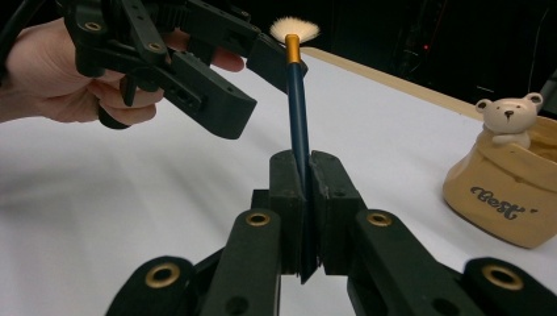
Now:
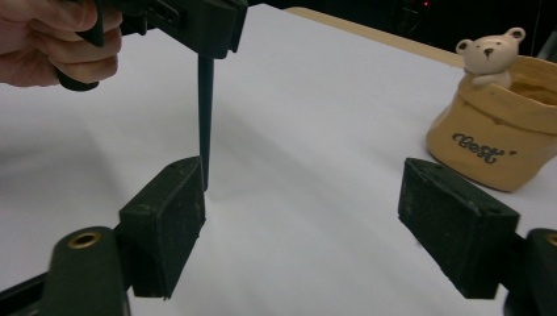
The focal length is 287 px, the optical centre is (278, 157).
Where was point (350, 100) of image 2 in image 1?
[364, 144]
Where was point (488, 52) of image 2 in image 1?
[508, 113]
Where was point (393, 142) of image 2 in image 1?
[409, 190]
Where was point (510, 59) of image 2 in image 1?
[529, 122]
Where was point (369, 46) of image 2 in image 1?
[380, 90]
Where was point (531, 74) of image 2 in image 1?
[546, 133]
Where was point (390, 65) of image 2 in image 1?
[402, 110]
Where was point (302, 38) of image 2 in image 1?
[316, 79]
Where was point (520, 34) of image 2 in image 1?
[539, 100]
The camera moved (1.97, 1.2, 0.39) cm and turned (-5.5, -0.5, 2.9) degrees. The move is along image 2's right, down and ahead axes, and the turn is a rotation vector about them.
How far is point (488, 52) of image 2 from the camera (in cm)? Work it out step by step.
Match in image 1: (508, 113)
Lens distortion: small
With the camera's turn undone = (508, 113) rotated by (5.5, 0.5, -2.9) degrees = (514, 72)
Shift in x = 514 − 488 = 26 px
Pixels from centre = 514 − 278 = 236 px
Depth = (focal length × move right − pixels from centre × move ahead) / shift = (287 × 1.97 − 236 × 0.39) / 26 = (565.39 − 92.04) / 26 = 473.35 / 26 = 18.2 cm
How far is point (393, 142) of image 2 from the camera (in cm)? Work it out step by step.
Match in image 1: (409, 190)
Lens distortion: small
With the camera's turn undone = (409, 190) rotated by (5.5, 0.5, -2.9) degrees = (412, 156)
Shift in x = 412 − 393 = 19 px
Pixels from centre = 412 − 278 = 134 px
Depth = (focal length × move right − pixels from centre × move ahead) / shift = (287 × 1.97 − 134 × 0.39) / 19 = (565.39 − 52.26) / 19 = 513.13 / 19 = 27.0 cm
